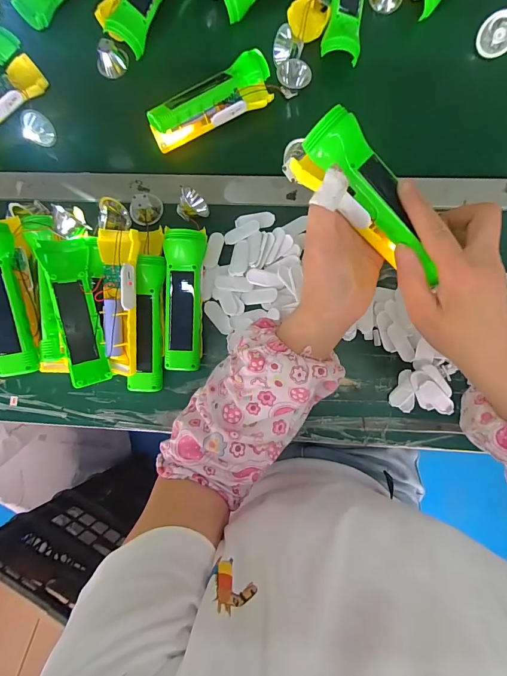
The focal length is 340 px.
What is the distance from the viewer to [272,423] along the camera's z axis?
0.321 metres

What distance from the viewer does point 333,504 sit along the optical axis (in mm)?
303

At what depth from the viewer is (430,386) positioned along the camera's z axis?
0.405 metres

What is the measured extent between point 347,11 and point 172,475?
1.951 ft

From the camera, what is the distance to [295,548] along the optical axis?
248 mm

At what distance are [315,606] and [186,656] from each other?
3.11 inches

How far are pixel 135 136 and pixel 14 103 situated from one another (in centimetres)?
15.7

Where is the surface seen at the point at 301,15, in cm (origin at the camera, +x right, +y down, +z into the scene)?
(6.3, -42.3, 44.3)

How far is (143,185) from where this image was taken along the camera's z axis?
0.453 metres

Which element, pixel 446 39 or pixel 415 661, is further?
pixel 446 39

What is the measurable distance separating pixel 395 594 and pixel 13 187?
0.606m

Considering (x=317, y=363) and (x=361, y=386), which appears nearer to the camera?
(x=317, y=363)

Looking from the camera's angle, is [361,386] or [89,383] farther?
[361,386]

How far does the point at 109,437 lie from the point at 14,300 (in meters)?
0.699

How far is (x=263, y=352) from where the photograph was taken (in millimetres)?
293

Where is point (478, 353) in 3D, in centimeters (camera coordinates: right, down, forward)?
(17.7, 1.2, 26.5)

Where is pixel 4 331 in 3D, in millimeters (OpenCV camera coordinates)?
(-277, -7, 375)

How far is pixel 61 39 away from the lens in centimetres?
48.4

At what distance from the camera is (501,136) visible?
1.655ft

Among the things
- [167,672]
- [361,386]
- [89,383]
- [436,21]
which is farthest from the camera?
[436,21]

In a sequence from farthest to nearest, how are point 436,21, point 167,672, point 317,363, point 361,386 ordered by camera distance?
point 436,21, point 361,386, point 317,363, point 167,672

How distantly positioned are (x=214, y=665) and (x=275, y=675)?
32 mm

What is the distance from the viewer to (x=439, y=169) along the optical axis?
0.551 m
